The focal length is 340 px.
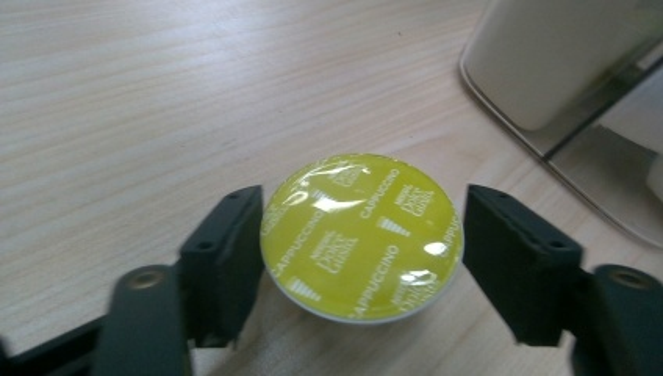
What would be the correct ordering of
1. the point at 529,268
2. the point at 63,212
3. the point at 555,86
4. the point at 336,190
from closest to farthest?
the point at 529,268 → the point at 336,190 → the point at 63,212 → the point at 555,86

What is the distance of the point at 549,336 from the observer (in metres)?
0.069

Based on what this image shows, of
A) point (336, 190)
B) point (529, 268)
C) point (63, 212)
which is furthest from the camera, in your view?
point (63, 212)

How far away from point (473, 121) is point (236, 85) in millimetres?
120

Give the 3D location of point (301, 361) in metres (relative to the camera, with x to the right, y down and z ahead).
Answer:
(-0.010, 0.054, 0.105)

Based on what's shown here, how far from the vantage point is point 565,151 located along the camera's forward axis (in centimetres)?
17.5

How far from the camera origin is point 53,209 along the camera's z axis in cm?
11.5

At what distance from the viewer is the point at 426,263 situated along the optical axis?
0.242 ft

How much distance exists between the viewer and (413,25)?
0.214 m

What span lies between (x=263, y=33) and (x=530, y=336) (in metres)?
0.178

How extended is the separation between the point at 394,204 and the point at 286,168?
0.221ft

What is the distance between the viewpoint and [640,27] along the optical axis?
0.402 feet

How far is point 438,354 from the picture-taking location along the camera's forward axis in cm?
11.3

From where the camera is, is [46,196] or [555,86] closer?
[46,196]

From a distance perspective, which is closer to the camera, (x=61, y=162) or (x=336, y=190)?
(x=336, y=190)

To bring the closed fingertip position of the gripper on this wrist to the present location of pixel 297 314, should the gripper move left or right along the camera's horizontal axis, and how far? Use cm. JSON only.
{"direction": "left", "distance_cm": 2.1}

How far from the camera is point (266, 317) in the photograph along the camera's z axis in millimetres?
110

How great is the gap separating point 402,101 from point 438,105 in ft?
0.065

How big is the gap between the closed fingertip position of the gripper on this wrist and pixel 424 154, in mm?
61

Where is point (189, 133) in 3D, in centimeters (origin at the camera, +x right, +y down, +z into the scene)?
(-5.9, -2.3, 14.1)

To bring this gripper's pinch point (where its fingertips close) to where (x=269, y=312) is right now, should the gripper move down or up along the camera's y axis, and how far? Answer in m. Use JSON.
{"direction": "down", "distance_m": 0.033}

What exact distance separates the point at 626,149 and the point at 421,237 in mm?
180

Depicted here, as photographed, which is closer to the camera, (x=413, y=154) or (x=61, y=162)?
(x=61, y=162)

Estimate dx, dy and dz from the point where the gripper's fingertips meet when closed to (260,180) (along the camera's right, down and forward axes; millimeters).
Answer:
(-38, -10, 22)

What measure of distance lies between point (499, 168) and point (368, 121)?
67 mm

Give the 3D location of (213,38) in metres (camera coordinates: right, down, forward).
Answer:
(-0.061, -0.077, 0.173)

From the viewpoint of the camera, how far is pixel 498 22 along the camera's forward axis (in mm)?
158
